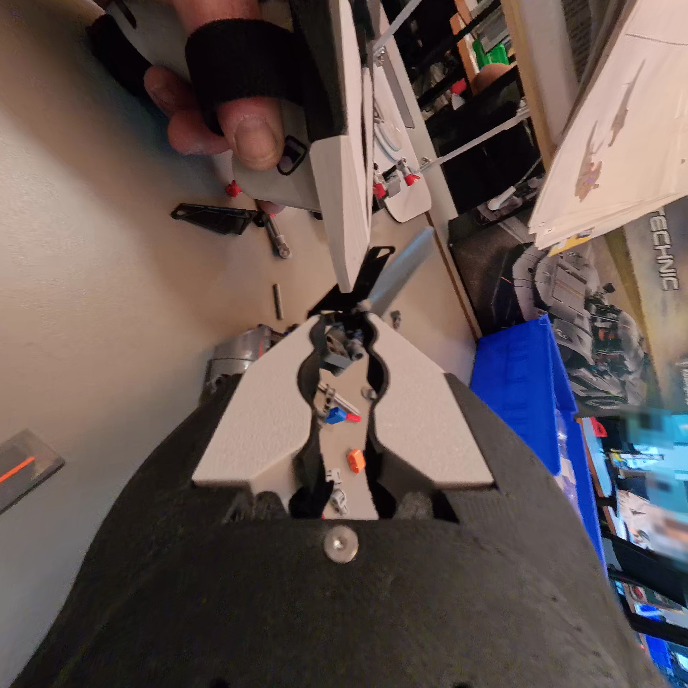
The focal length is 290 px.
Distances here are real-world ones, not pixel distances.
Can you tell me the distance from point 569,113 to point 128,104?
34.0cm

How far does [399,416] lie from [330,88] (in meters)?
0.10

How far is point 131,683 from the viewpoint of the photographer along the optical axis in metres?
0.04

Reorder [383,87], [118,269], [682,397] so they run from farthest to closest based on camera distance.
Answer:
[682,397] > [383,87] > [118,269]

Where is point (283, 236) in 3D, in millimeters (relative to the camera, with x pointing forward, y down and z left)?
(206, -77, 43)

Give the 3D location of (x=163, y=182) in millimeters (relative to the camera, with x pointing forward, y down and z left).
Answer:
(149, -83, 93)

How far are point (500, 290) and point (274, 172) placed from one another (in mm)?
453

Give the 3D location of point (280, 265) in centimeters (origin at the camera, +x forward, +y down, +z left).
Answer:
(19.8, -5.4, 4.4)

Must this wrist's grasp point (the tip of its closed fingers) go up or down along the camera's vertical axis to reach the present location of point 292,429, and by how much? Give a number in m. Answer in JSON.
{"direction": "down", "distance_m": 0.037}

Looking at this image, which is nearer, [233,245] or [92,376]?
[92,376]

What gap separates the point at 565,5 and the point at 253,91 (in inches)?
11.81

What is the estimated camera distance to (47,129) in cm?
11.8

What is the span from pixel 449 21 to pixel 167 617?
197.3 centimetres

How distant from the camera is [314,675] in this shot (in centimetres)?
3.7

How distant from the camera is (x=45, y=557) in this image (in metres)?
0.10

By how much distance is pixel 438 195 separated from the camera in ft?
1.63

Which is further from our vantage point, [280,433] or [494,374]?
[494,374]

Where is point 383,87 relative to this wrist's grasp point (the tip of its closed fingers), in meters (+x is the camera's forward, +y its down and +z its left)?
(0.236, -0.330, -0.052)

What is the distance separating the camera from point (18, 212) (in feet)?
0.35

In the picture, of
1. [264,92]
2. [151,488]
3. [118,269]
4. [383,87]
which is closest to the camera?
[151,488]

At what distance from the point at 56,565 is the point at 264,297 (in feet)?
0.47

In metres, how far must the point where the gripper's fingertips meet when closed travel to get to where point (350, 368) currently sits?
0.09

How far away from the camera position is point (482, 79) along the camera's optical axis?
1159mm

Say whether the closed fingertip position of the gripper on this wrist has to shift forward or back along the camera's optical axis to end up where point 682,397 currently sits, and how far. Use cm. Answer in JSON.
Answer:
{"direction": "forward", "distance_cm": 28.4}

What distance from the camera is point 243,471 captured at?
0.07 m

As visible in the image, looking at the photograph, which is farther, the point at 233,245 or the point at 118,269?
the point at 233,245

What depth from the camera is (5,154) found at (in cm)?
10.7
